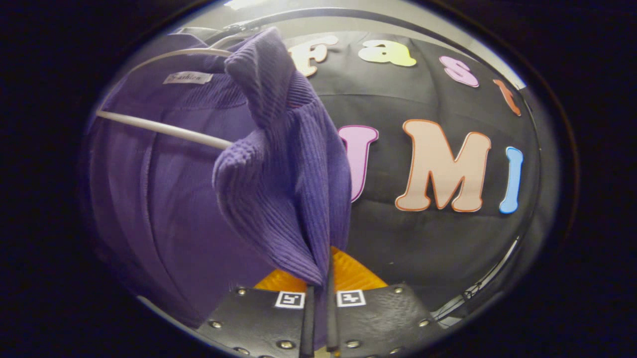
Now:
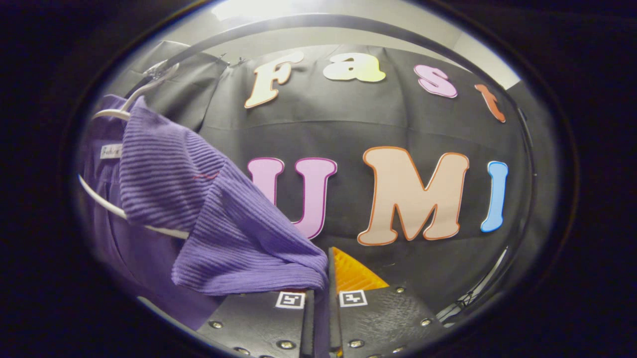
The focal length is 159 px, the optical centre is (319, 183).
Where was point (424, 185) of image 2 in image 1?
[454, 157]
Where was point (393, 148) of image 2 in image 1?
[428, 122]
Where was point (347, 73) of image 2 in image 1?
[381, 57]
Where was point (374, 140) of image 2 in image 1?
[410, 115]
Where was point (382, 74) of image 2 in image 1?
[413, 60]
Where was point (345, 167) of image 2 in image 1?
[384, 135]
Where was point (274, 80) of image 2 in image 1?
[311, 59]
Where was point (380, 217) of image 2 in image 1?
[417, 182]
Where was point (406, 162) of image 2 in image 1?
[439, 135]
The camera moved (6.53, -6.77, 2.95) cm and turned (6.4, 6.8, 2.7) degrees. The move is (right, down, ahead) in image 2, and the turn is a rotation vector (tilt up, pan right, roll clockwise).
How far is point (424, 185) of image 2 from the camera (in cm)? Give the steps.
Match in image 1: (454, 157)
Lens distortion: too large to triangulate
Estimated depth: about 36.7 cm
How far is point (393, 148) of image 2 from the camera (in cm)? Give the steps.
Match in image 1: (428, 122)
Lens distortion: too large to triangulate
Estimated depth: about 36.9 cm
